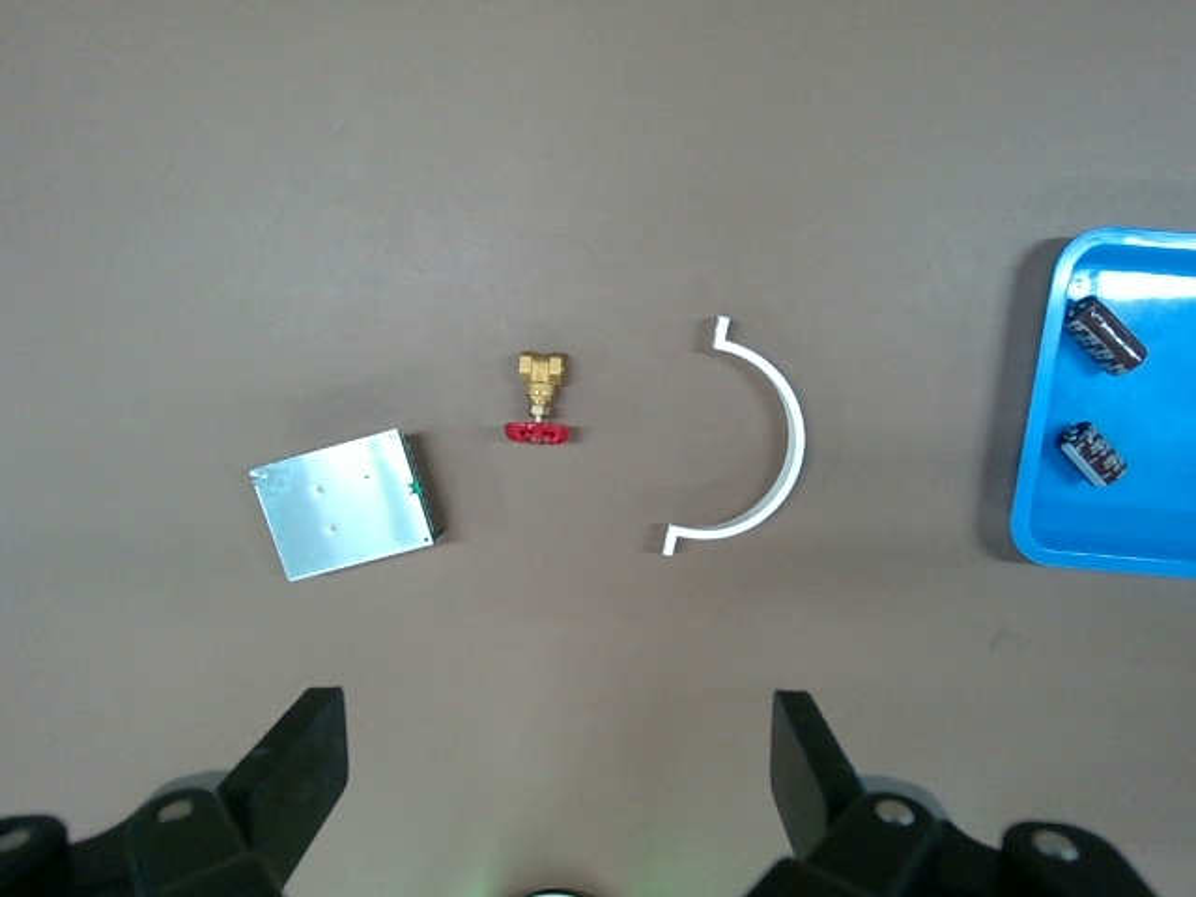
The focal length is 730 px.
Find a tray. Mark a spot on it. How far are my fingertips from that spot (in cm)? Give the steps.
Where the fingertips would meet: at (558, 730), depth ≈ 16.4 cm
Tray: at (1131, 524), depth ≈ 59.7 cm
Ahead = object depth - fingertip depth = 59.7 - 16.4 = 43.3 cm
Right of the fingertips ≈ 45.0 cm
Down from the fingertips ≈ -0.6 cm
Straight-line distance = sqrt(ahead^2 + right^2 + down^2) = sqrt(43.3^2 + 45.0^2 + (-0.6)^2) = 62.5 cm
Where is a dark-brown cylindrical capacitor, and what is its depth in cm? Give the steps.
Location: (1094, 326)
Edge pixels: (1071, 304), (1134, 367)
Apparent size = sqrt((1134 - 1071)^2 + (367 - 304)^2) = 89 px
Real size ≈ 6.7 cm
Distance = focal length * real size / apparent size = 730 * 6.7 / 89 = 55.0 cm
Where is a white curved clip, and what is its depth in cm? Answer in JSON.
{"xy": [795, 421], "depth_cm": 57.0}
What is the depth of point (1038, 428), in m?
0.558
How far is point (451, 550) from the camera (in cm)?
62.6
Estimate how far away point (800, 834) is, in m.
0.128
